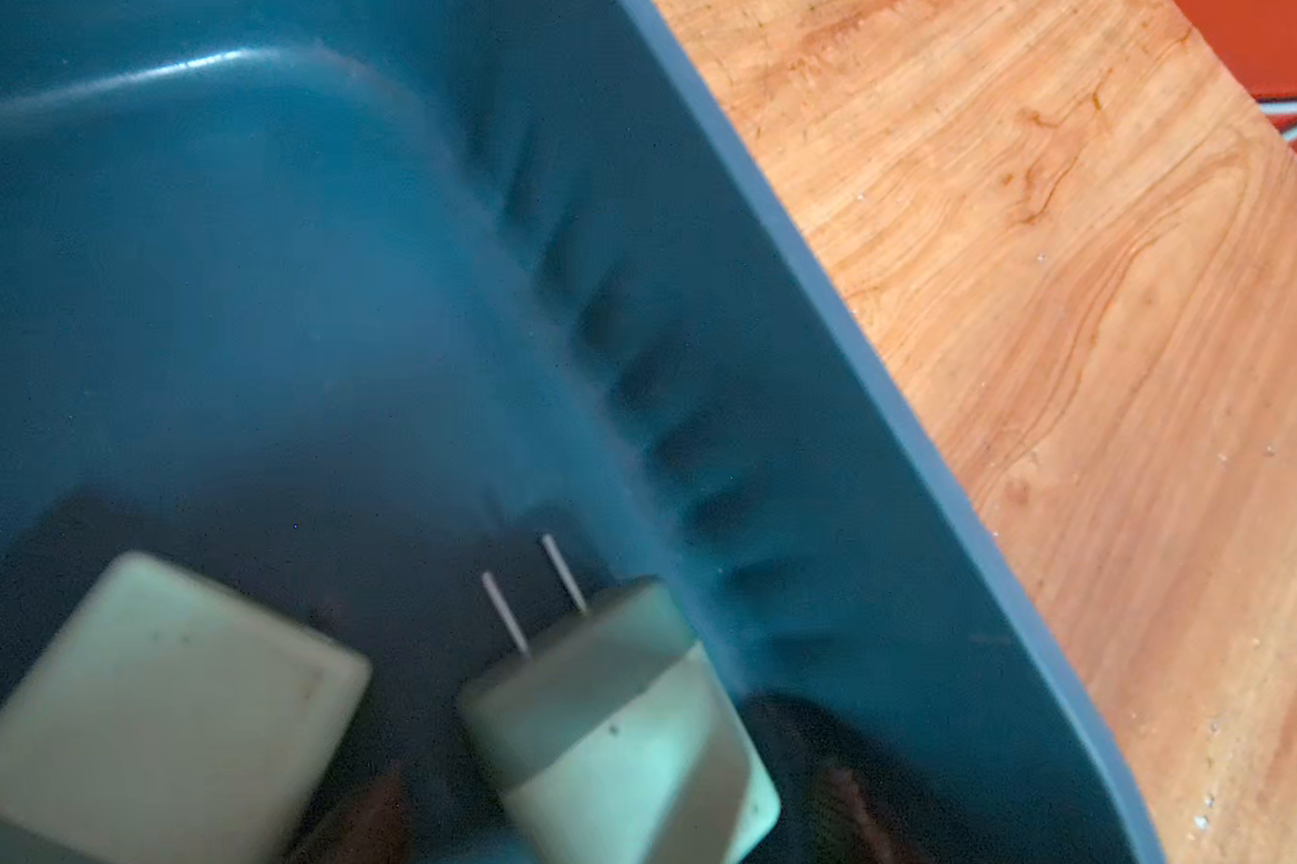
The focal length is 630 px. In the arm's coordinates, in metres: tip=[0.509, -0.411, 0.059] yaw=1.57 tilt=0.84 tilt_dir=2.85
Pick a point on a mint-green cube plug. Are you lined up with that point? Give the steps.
Mint-green cube plug: pixel (629, 756)
Going straight down, the gripper lands at: (595, 793)
Gap right in the image ≈ 0.006 m
Gap up in the image ≈ 0.005 m
Image right, in the arm's axes = (cos(yaw), sin(yaw)) = (cos(1.57), sin(1.57)) = (0.001, 1.000)
Image up, in the arm's axes = (-sin(yaw), cos(yaw)) = (-1.000, 0.001)
Move = gap right × image right + gap up × image up = 0.006 × (0.001, 1.000) + 0.005 × (-1.000, 0.001) = (-0.005, 0.006) m
Goal = tip + move = (0.509, -0.411) + (-0.005, 0.006) = (0.504, -0.405) m
Distance to move = √((-0.005)² + 0.006²) = 0.008 m
Lined up (within 0.02 m)? 0.008 < 0.02, so yes
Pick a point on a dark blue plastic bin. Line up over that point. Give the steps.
Dark blue plastic bin: pixel (570, 240)
Going straight down, the gripper lands at: (595, 793)
Gap right in the image ≈ -0.003 m
Gap up in the image ≈ 0.100 m
Image right, in the arm's axes = (cos(yaw), sin(yaw)) = (cos(1.57), sin(1.57)) = (0.001, 1.000)
Image up, in the arm's axes = (-sin(yaw), cos(yaw)) = (-1.000, 0.001)
Move = gap right × image right + gap up × image up = -0.003 × (0.001, 1.000) + 0.100 × (-1.000, 0.001) = (-0.100, -0.003) m
Goal = tip + move = (0.509, -0.411) + (-0.100, -0.003) = (0.409, -0.414) m
Distance to move = √((-0.100)² + (-0.003)²) = 0.100 m
Lined up to begin with (within 0.02 m)? 0.100 ≥ 0.02, so no
